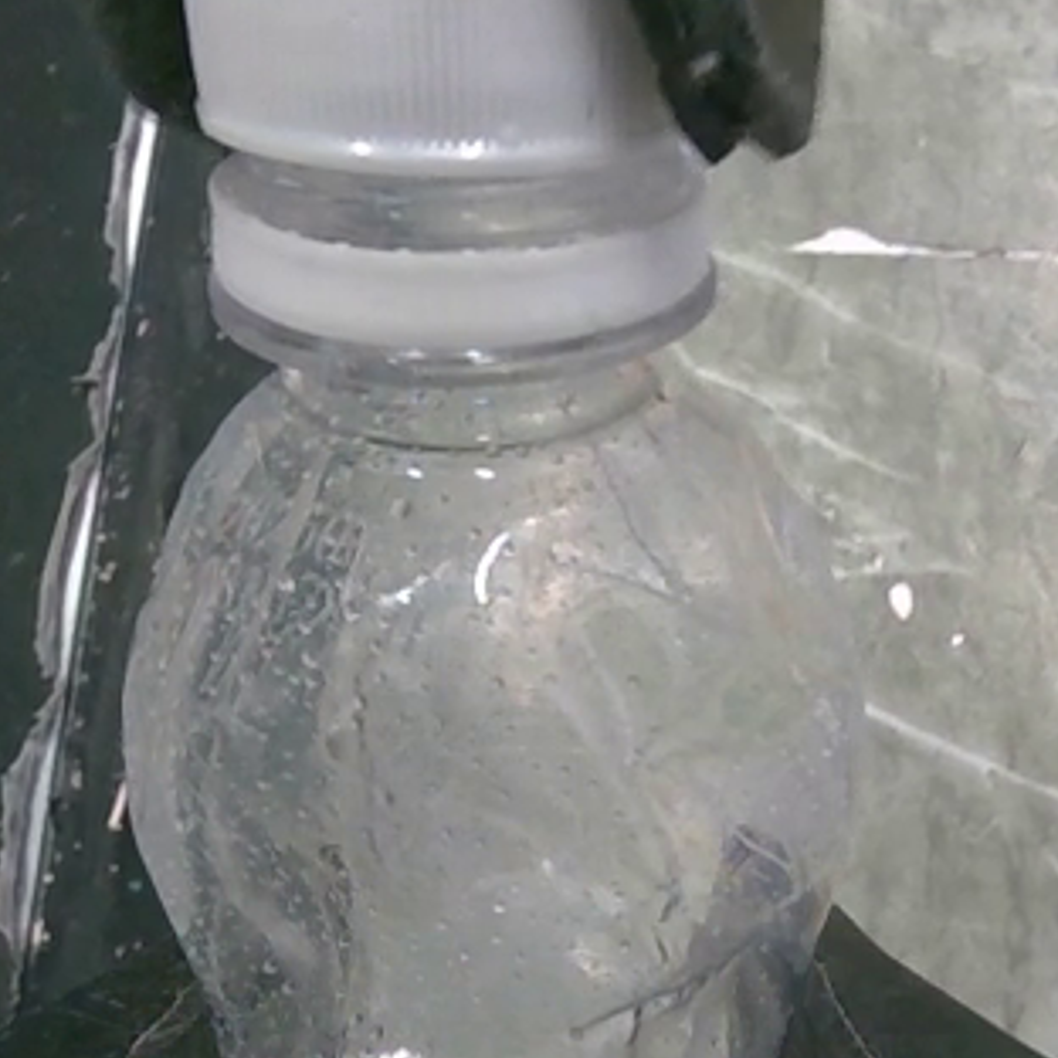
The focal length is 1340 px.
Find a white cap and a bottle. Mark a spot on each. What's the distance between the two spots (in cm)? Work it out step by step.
White cap: pixel (432, 38), depth: about 6.8 cm
Bottle: pixel (493, 683), depth: about 8.2 cm
Difference across the image: about 3.3 cm
Depth difference = 8.2 - 6.8 = 1.4 cm
Straight-line distance = sqrt(difference across the image^2 + depth difference^2) = sqrt(3.3^2 + 1.4^2) = 3.6 cm
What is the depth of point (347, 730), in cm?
8.3
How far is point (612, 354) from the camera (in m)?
0.079
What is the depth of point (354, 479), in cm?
8.2
